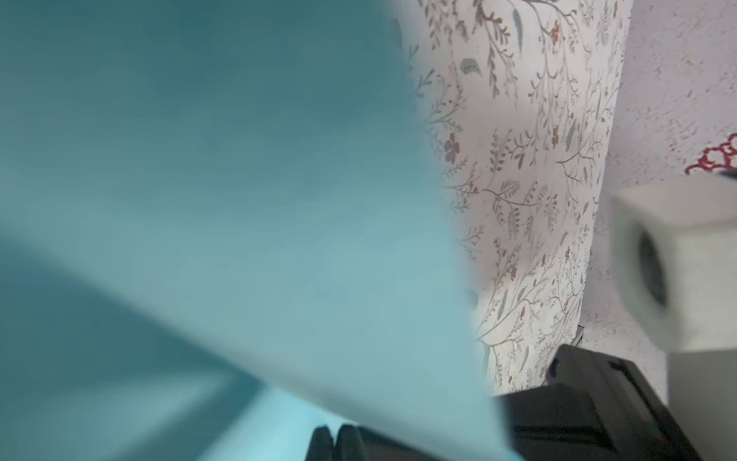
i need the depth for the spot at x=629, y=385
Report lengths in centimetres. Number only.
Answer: 13.7
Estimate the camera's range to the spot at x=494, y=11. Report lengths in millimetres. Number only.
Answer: 194
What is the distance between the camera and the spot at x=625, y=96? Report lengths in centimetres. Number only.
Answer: 54.3
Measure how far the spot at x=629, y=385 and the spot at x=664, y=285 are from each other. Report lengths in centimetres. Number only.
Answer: 7.6
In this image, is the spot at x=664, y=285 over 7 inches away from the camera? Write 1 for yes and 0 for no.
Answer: 0
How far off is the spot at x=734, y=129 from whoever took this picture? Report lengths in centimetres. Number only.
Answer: 48.8
